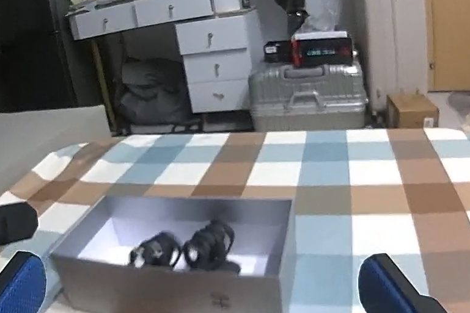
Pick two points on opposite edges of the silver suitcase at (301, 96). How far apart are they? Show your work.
Physical size ≈ 46.5 cm
Opposite edges: (250, 99), (365, 93)
Size in pixels = √((365 - 250)² + (99 - 93)²) = 115 px
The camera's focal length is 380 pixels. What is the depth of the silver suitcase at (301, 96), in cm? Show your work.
Distance from the camera = focal length × physical size / size in pixels = 380 × 46.5 / 115 = 153.7 cm
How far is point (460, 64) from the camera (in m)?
1.781
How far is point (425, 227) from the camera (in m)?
0.313
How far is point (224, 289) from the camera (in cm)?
22.7
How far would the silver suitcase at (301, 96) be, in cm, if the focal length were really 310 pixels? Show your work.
Distance from the camera = focal length × physical size / size in pixels = 310 × 46.5 / 115 = 125.3 cm
